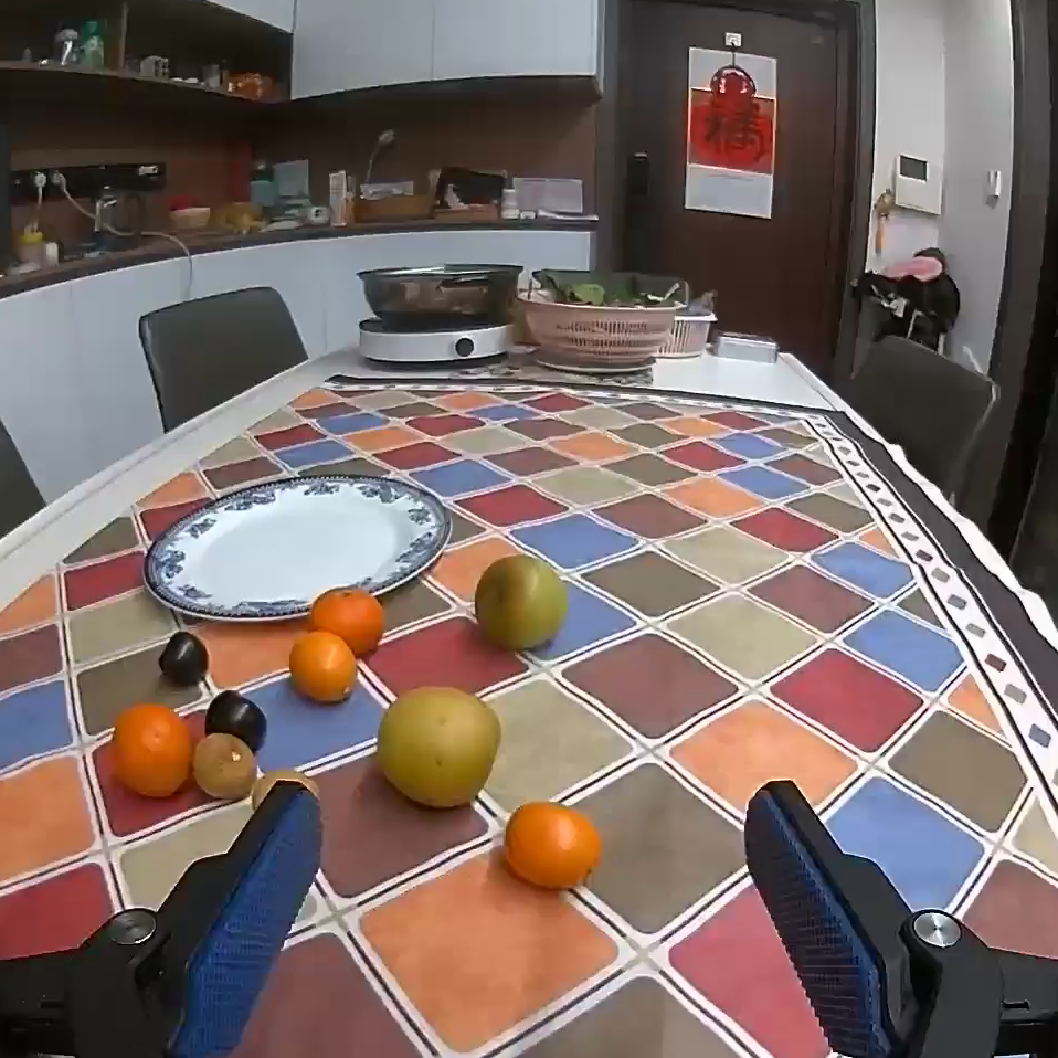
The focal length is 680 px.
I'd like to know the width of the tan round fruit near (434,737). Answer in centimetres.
approx. 4.5 cm
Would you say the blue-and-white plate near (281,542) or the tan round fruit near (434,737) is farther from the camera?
the blue-and-white plate
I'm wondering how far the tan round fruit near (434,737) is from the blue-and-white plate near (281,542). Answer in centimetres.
approx. 27.7 cm
